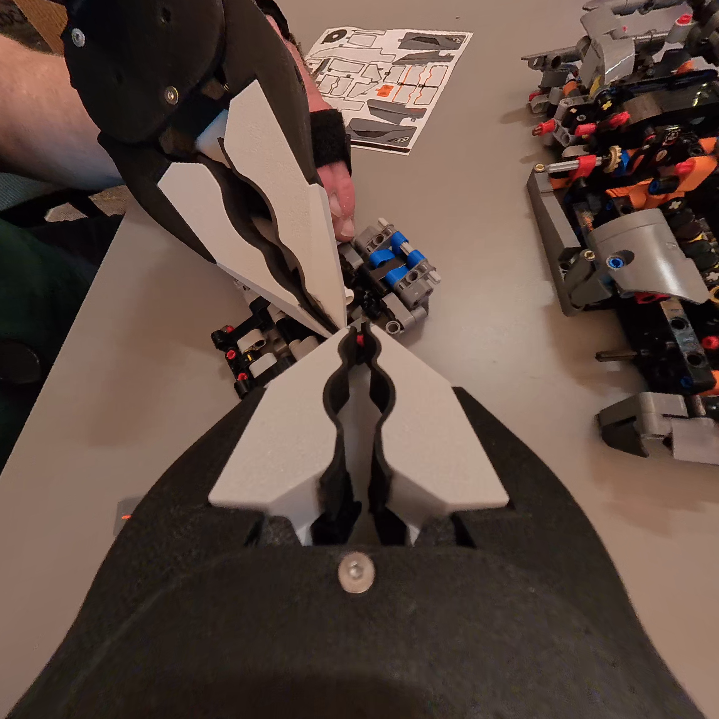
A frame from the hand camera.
Question: depth of the spot at (650,570)
I need it in cm. Just the number.
Answer: 12.3

Question: So how far away from us is the grey table @ (492,347) in this picture in cm? Just the number.
Answer: 16.7

Question: In terms of depth, which comes first from the camera: the spot at (41,648) or the spot at (341,390)?
Answer: spot at (341,390)

Question: Work out how far the spot at (686,657) is from the camera's viewpoint. I need it in cm. Just the number.
Answer: 11.2

Question: is the spot at (41,356) closer than 9 cm to the camera
(Y/N)
Answer: N

Question: From where this photo was taken, how far away is the spot at (229,429) in cm? Just the number.
Answer: 8.0

Question: How far from the camera would you say the spot at (163,418) is in cm? Just the number.
Answer: 18.1

